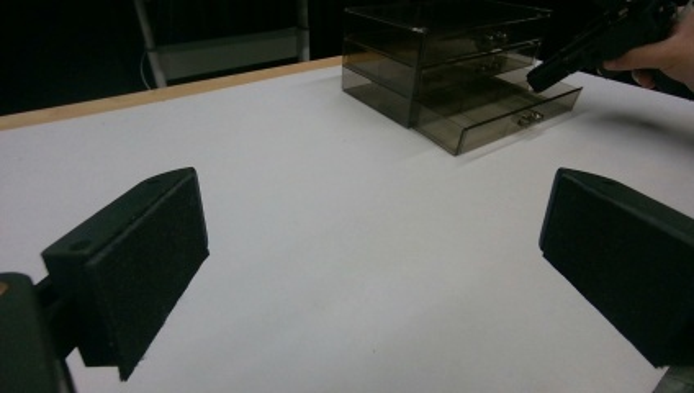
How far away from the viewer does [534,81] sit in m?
0.44

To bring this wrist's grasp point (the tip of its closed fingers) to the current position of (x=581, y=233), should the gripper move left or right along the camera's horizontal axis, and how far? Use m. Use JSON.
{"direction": "right", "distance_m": 0.044}

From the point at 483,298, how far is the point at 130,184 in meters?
0.30

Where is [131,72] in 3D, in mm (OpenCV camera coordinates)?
(-911, -524, 1490)

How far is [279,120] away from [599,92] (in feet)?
1.55

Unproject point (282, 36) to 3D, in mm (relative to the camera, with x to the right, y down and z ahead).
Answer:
(-302, -744, 1646)

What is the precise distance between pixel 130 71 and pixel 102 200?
1.49 m

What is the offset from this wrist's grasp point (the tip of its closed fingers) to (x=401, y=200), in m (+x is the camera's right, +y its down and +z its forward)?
(0.037, 0.001, 0.192)

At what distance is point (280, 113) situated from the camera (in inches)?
16.88

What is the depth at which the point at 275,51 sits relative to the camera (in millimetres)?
1671

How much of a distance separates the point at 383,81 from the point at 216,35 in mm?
1457

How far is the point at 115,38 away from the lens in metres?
1.41

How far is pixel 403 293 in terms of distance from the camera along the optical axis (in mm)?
227

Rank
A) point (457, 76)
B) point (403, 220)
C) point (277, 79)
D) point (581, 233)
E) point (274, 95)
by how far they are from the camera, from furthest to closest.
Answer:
point (277, 79) > point (274, 95) > point (457, 76) > point (403, 220) > point (581, 233)

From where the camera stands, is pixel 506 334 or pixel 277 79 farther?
pixel 277 79

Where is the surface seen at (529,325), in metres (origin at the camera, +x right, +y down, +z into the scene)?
(0.109, 0.077, 0.211)

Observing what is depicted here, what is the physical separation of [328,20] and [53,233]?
1.75m

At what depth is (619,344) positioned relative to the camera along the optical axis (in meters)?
0.20

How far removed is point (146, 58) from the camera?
1500mm

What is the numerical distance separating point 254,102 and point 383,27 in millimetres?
183

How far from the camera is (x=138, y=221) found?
0.218 feet

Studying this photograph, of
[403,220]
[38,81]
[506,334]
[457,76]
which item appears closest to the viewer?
[506,334]

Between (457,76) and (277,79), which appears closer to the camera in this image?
(457,76)

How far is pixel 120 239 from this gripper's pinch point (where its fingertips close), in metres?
0.07

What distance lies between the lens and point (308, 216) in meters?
0.28

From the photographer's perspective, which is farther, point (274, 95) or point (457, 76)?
point (274, 95)

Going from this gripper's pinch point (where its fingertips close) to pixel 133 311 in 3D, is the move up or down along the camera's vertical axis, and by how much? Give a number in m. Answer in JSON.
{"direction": "down", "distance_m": 0.019}
